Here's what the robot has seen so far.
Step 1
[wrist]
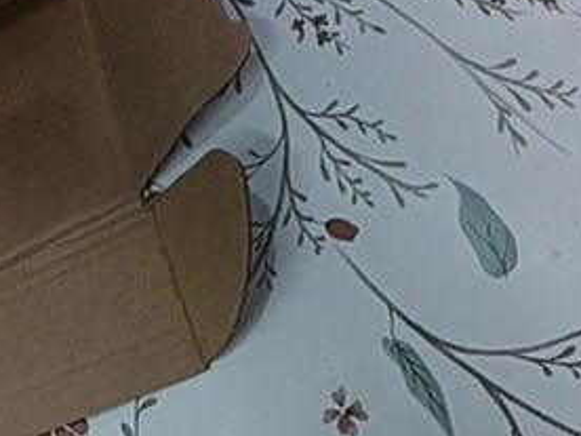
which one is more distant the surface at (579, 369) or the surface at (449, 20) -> surface at (449, 20)
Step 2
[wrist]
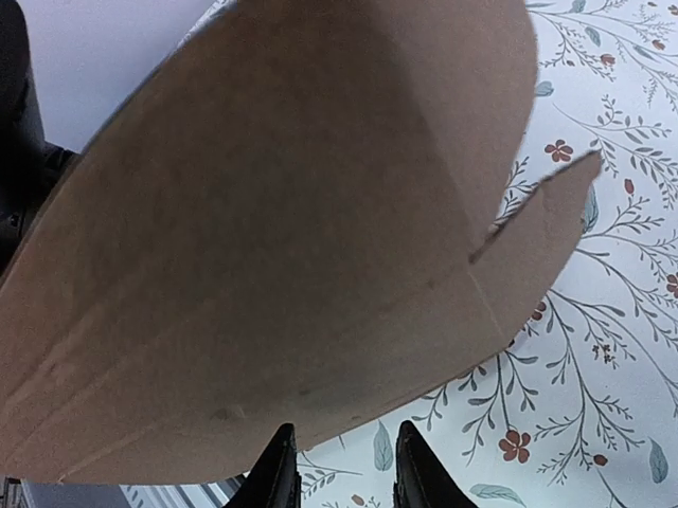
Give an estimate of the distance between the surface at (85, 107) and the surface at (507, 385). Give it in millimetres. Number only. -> 656
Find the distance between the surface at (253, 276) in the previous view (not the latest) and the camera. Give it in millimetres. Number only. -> 182
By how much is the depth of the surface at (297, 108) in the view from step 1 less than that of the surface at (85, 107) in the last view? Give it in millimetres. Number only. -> 267
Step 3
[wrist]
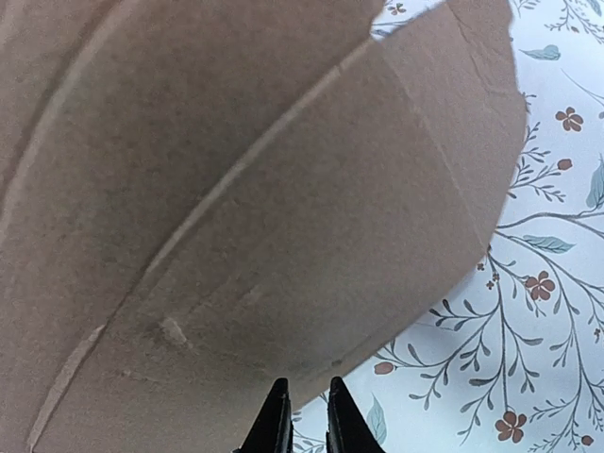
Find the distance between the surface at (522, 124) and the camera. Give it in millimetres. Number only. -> 145
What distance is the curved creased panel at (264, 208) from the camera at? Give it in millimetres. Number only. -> 67
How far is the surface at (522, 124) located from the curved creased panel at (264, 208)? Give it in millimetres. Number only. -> 160
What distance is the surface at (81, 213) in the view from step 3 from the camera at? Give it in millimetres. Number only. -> 49
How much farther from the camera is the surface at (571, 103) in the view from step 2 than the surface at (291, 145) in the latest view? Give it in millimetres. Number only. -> 126
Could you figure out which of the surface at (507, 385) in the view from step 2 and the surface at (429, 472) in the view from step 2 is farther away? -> surface at (507, 385) in the view from step 2
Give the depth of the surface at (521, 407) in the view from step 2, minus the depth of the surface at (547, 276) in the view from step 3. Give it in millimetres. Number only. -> 31
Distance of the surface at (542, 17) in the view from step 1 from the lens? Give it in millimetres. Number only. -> 176
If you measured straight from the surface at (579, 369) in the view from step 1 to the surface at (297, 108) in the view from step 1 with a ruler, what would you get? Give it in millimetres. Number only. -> 97
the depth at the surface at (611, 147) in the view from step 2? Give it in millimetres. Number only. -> 169
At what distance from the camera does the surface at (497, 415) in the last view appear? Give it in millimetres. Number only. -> 122
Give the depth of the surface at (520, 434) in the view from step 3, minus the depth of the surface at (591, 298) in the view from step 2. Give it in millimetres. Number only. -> -43
